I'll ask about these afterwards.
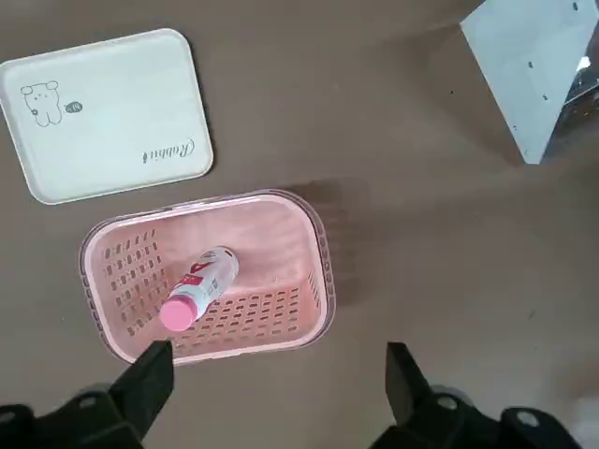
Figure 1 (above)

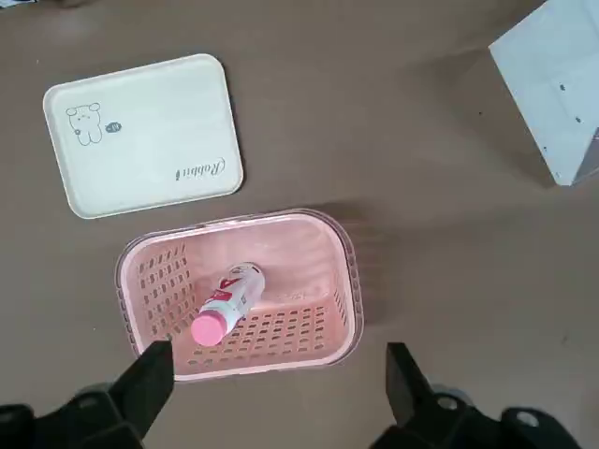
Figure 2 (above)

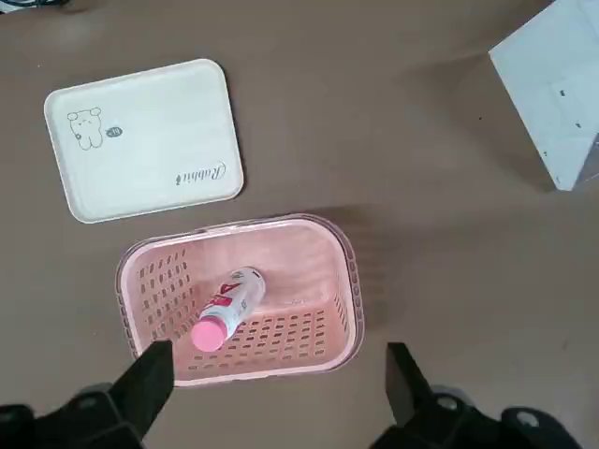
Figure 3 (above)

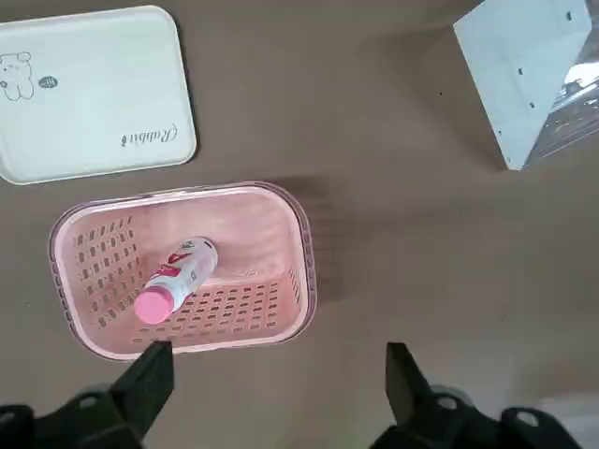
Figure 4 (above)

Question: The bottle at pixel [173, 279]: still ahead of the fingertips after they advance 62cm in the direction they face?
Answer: no

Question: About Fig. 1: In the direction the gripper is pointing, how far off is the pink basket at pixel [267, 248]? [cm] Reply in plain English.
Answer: 44cm in the pointing direction.

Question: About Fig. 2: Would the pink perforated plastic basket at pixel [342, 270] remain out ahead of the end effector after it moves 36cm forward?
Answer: no

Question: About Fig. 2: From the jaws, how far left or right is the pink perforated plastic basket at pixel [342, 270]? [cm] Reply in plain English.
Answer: 5cm right, more or less.

